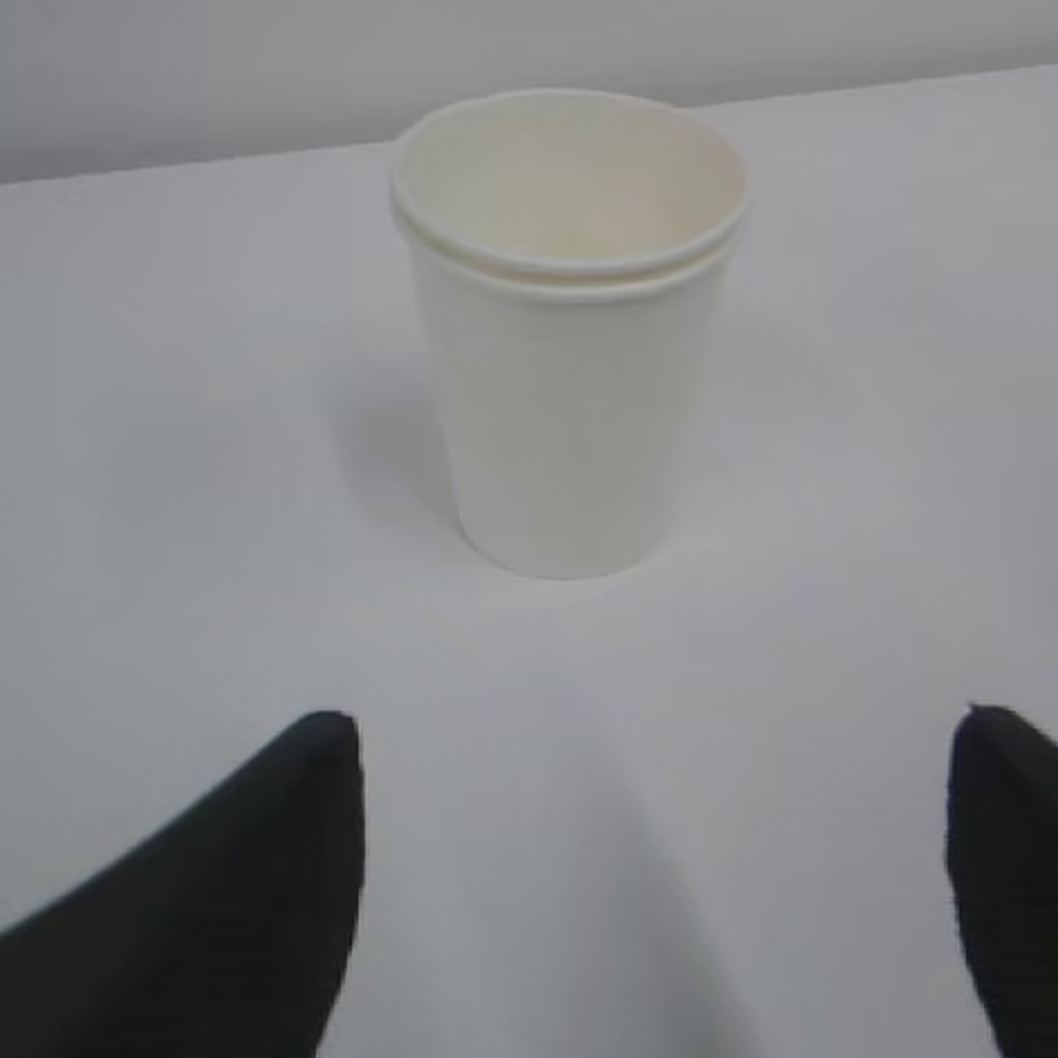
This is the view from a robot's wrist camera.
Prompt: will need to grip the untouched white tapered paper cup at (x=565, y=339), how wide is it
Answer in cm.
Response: 5.7 centimetres

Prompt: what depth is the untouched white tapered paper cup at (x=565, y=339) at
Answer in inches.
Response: 7.7 inches

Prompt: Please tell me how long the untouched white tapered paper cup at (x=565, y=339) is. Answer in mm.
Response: 105 millimetres

